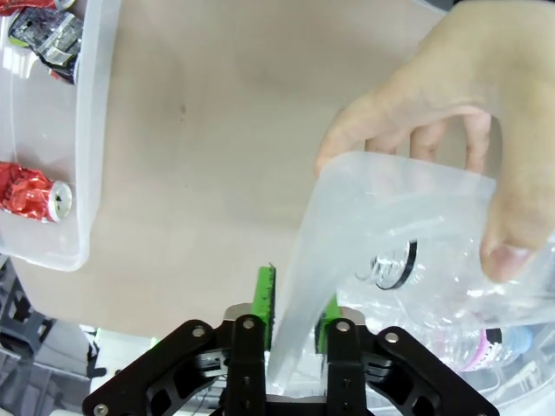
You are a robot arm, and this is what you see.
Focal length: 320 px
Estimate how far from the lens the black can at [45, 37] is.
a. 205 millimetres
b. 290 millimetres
a
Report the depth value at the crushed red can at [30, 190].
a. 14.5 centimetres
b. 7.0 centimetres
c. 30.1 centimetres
c
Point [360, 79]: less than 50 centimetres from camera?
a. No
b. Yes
b
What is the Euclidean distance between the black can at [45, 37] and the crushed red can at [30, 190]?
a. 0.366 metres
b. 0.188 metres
b
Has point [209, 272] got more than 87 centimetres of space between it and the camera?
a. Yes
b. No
b
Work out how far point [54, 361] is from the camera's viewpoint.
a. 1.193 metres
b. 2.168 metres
b
